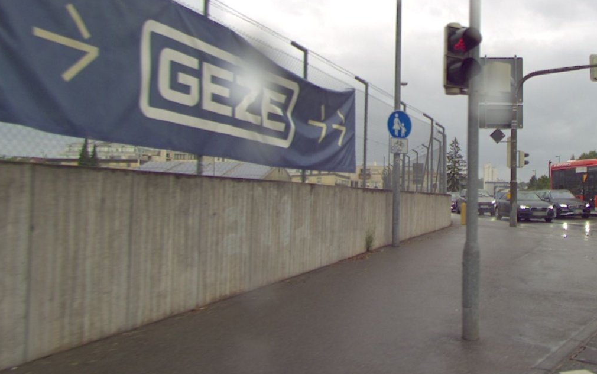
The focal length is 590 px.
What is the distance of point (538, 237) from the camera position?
13372mm

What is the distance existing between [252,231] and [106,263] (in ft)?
7.38

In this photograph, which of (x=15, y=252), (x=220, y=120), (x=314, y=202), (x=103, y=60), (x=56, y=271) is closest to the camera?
(x=15, y=252)

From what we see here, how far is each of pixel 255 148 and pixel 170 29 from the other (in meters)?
1.92

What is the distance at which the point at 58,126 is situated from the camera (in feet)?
16.6

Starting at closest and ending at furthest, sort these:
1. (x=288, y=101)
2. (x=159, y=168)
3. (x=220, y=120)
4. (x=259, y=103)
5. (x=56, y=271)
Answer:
(x=56, y=271)
(x=159, y=168)
(x=220, y=120)
(x=259, y=103)
(x=288, y=101)

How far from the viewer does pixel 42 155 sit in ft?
16.1

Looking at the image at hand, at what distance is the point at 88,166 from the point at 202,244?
5.70 ft

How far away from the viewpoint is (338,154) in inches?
391

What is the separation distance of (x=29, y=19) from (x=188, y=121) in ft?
6.49

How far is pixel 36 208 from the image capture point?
4.77 metres

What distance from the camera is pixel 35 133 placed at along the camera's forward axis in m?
4.82

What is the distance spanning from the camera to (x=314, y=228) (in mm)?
8888

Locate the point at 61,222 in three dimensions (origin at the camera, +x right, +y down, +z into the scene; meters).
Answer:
(-1.82, 0.26, 4.96)

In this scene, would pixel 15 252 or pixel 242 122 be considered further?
pixel 242 122

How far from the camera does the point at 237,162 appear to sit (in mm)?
7090

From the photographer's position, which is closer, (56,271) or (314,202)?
(56,271)

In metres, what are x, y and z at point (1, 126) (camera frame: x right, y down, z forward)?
(-2.12, -0.42, 4.66)

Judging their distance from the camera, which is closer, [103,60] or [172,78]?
[103,60]

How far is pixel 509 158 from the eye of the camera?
21113 mm

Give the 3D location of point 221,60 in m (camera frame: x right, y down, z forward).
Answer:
(-0.86, -1.40, 6.96)

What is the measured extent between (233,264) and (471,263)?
13.9 feet

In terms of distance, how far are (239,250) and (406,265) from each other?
10.3 feet
